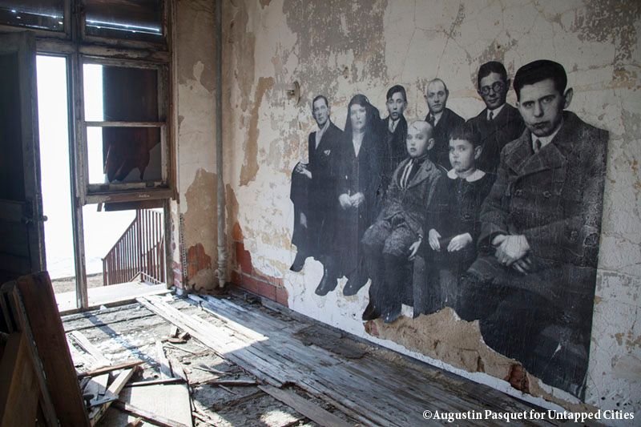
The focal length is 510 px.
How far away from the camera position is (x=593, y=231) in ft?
9.03

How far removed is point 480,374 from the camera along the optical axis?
3.35 m

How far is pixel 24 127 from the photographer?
3805mm

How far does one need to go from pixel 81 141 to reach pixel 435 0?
3.48m

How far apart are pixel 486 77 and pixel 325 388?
7.43ft

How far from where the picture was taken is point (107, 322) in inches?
185

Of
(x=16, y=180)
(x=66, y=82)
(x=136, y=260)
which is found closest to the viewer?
(x=16, y=180)

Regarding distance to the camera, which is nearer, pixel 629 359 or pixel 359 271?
pixel 629 359

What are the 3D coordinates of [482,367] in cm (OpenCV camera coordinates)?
(107, 101, 333)

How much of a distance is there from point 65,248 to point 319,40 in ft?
28.8

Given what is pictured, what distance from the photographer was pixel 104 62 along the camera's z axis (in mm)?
4961

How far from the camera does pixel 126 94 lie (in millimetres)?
5164

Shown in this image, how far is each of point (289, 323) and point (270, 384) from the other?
1172 millimetres

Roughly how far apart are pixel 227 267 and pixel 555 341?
3717 millimetres

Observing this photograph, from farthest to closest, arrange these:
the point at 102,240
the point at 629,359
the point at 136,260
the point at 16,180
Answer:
1. the point at 102,240
2. the point at 136,260
3. the point at 16,180
4. the point at 629,359

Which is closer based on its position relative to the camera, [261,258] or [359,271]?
[359,271]

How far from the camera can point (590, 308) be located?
2.79 meters

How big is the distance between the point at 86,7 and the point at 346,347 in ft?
12.9

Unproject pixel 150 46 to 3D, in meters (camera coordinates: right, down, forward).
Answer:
(-1.74, -1.71, 5.19)

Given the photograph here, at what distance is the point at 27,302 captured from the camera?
2.59m

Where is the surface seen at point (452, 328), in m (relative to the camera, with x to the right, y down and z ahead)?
(0.91, 0.80, 3.49)

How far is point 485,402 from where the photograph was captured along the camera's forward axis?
124 inches

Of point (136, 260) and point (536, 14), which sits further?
point (136, 260)
